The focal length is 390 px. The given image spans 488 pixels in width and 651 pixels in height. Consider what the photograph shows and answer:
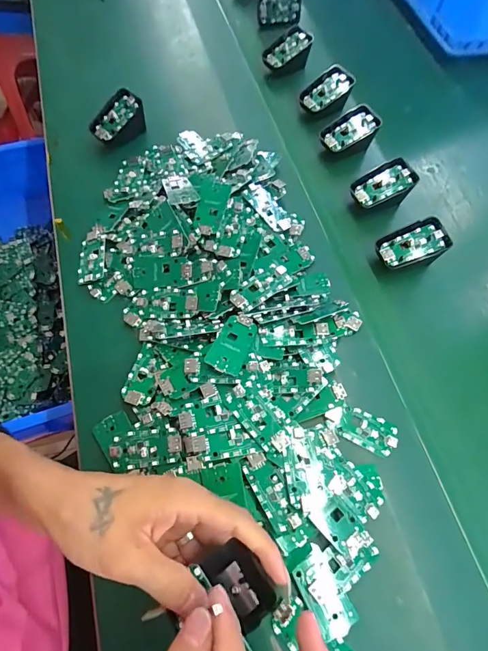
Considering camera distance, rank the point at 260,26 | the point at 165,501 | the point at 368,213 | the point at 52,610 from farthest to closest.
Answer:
the point at 260,26
the point at 368,213
the point at 52,610
the point at 165,501

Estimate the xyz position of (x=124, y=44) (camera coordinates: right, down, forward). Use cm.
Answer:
(-22.3, -52.1, 73.7)

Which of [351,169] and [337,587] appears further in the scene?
[351,169]

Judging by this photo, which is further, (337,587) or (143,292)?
(143,292)

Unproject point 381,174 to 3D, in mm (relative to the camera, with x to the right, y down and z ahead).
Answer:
(159, -175, 465)

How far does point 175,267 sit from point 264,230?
0.103 metres

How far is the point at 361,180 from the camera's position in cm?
46.9

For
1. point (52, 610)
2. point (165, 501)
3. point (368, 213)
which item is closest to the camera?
point (165, 501)

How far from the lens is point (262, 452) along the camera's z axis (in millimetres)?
312

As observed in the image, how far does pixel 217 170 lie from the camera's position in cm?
46.1

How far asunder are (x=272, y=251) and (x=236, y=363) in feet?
0.447

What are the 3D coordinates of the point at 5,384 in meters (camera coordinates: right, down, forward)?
(-0.444, 0.109, 0.698)

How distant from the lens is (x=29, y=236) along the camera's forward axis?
86.3 cm

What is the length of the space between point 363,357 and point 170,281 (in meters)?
0.205

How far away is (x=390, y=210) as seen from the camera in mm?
485

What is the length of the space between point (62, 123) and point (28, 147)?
15.99 inches

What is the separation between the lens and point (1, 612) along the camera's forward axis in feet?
1.003

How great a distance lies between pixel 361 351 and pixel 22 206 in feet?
2.978

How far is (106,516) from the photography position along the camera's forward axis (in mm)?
213

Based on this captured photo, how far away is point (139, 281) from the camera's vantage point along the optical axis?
0.394m

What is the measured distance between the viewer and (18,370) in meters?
0.709

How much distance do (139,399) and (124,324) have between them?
0.084m

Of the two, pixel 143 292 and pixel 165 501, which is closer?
pixel 165 501
